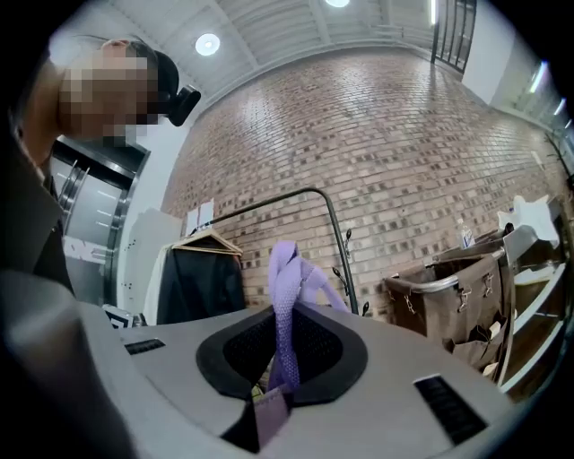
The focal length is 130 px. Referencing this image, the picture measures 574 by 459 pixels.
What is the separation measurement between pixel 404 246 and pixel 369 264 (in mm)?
225

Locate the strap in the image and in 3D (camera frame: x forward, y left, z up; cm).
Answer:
(283, 309), at (9.0, 0.2, -5.8)

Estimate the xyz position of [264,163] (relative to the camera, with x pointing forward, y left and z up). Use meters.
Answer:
(1.109, 0.202, 0.584)

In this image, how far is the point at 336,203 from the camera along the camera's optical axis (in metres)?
0.796

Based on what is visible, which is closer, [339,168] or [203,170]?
[339,168]

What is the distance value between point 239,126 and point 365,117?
1.504 metres

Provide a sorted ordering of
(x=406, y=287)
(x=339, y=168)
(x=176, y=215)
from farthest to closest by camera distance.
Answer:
1. (x=176, y=215)
2. (x=339, y=168)
3. (x=406, y=287)

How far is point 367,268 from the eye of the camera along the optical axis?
2.122ft

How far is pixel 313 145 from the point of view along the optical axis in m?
0.975

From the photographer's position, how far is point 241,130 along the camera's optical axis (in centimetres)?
144.7

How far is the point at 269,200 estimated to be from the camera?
71.8 centimetres

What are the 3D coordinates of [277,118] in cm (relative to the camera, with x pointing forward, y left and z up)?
(125.6, 10.7, 123.9)

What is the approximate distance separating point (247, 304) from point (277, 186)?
869 mm

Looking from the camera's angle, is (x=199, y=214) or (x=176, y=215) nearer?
(x=199, y=214)

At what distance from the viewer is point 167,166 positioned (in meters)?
2.035

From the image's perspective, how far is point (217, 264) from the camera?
0.788 m

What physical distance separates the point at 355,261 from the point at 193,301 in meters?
0.902

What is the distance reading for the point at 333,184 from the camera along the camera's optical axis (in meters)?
0.835
